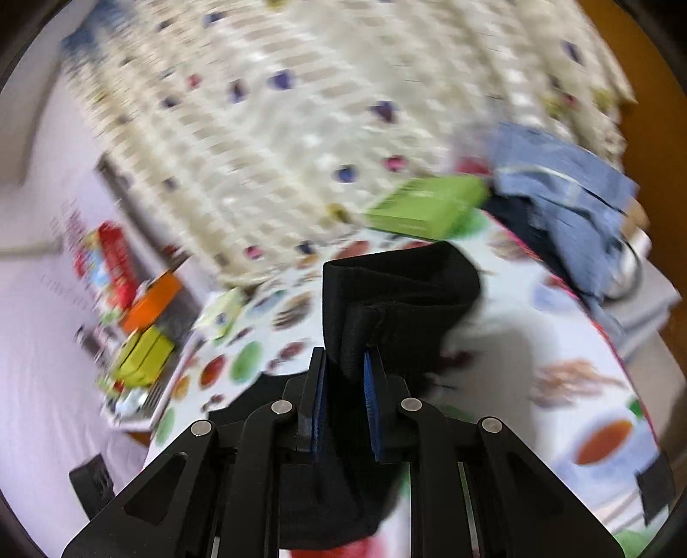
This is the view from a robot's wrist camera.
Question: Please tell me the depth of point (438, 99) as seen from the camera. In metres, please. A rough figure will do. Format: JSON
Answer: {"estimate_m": 0.45}

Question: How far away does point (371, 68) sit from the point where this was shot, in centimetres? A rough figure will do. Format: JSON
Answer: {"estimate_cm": 43}

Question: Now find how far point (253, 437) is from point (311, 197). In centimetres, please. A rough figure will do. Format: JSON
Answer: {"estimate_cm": 63}

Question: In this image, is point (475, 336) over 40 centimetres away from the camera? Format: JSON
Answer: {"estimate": false}

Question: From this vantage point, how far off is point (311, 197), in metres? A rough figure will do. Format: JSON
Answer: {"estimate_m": 0.63}

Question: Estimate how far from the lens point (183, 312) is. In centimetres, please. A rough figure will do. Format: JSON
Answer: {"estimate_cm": 81}

